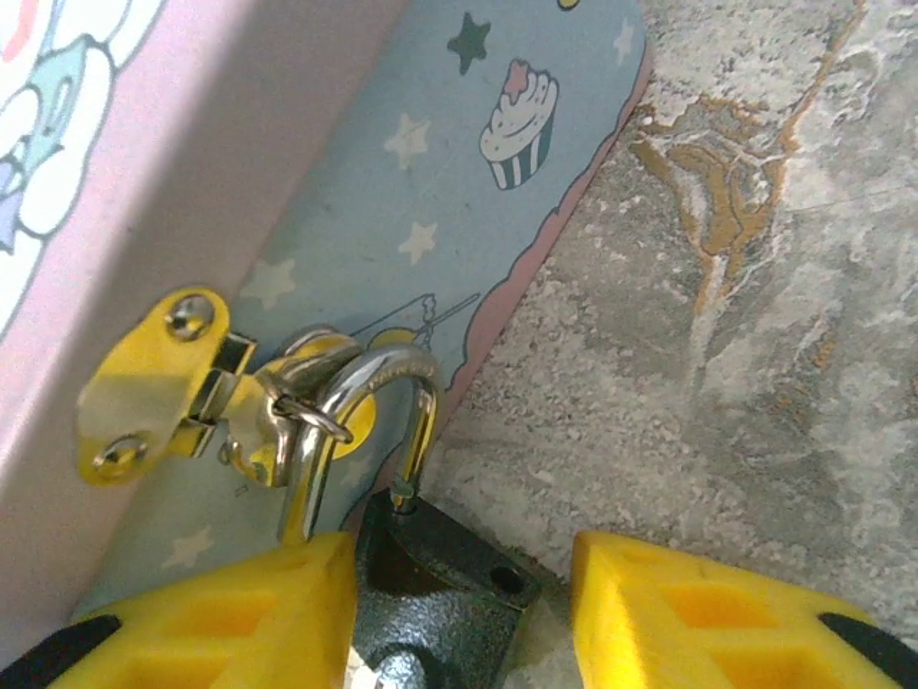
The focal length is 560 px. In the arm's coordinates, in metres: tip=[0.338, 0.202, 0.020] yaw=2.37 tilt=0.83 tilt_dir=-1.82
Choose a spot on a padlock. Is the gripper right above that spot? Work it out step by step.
Padlock: pixel (445, 596)
Spot straight below the gripper: (467, 557)
Offset right in the image ≈ 0.000 m
Offset up in the image ≈ -0.006 m
Image right, in the arm's axes = (cos(yaw), sin(yaw)) = (cos(2.37), sin(2.37)) = (-0.717, 0.697)
Image up, in the arm's axes = (-sin(yaw), cos(yaw)) = (-0.697, -0.717)
Move = offset right × image right + offset up × image up = 0.000 × (-0.717, 0.697) + (-0.006) × (-0.697, -0.717) = (0.004, 0.004) m
New position = tip + move = (0.338, 0.202) + (0.004, 0.004) = (0.342, 0.206) m
Distance to move = √(0.004² + 0.004²) = 0.006 m
Lined up (within 0.02 m)? 0.006 < 0.02, so yes
